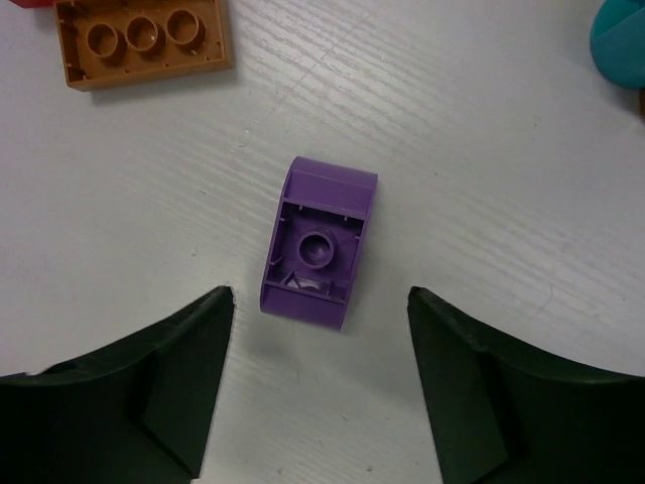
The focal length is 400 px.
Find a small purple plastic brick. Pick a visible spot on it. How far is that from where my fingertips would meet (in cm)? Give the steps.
Where the fingertips would meet: at (319, 296), depth ≈ 14.9 cm
Small purple plastic brick: at (326, 201), depth ≈ 13.8 cm
Ahead = object depth - fingertip depth = 13.8 - 14.9 = -1.1 cm
Right of the fingertips ≈ 0.2 cm
Down from the fingertips ≈ -3.4 cm
Straight-line distance = √(ahead² + right² + down²) = √((-1.1)² + 0.2² + (-3.4)²) = 3.6 cm
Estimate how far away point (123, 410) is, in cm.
7.2
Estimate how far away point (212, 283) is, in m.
0.166
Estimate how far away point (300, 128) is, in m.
0.155
